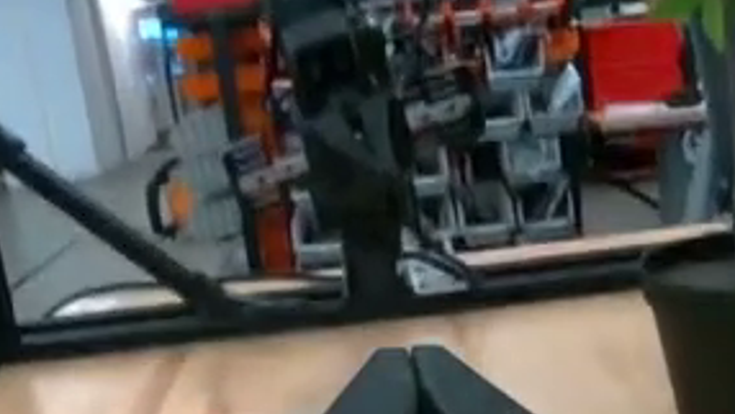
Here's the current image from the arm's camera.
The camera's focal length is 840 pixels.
The range from the camera to the point at column 430, row 248 is 31.0in.
Straight-line distance, the point at column 152, row 312 to the point at column 630, row 19: 87.5in.
The direct distance between the point at column 430, row 248 and the point at column 70, row 405 works out to 13.7in.
Comparing the point at column 70, row 405 with the point at column 484, row 189, the object at greater depth is the point at column 484, row 189.
The point at column 235, row 124 lies at roughly 111.7in from the camera.
Along the camera's viewing axis, the point at column 152, row 312 is 30.6in out.
Comparing the point at column 91, row 302 with the point at column 630, row 19, the object at greater depth is the point at column 630, row 19.
The distance from the point at column 484, row 189 to the point at column 235, row 124 is 35.1in.
